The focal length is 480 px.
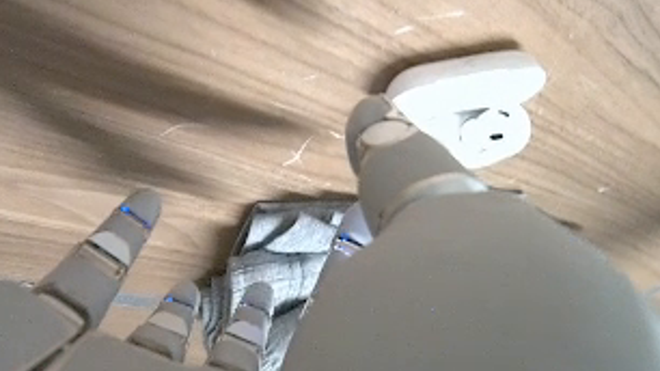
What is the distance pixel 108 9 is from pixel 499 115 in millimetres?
156

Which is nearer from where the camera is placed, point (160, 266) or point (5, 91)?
point (5, 91)

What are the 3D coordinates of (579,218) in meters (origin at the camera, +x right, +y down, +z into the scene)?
(0.166, 0.024, 0.357)

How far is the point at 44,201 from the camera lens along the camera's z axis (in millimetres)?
221

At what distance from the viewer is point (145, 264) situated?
0.288 m

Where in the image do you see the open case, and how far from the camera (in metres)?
[466, 85], 0.204 metres

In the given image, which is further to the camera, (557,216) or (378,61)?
(557,216)

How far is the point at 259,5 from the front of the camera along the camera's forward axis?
17.0 cm

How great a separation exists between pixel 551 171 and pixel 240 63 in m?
0.195

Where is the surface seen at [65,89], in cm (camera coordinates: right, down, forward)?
(-10.0, -3.4, 17.6)

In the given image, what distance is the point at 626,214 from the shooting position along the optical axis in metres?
0.366

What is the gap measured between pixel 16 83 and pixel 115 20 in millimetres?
46

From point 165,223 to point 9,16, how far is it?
0.130 m

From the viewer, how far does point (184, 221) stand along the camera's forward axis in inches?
10.26

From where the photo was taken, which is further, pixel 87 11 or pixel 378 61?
pixel 378 61

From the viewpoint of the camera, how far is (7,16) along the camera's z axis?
14.9 cm

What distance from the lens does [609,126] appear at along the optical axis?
0.274m

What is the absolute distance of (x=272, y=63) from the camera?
190 millimetres
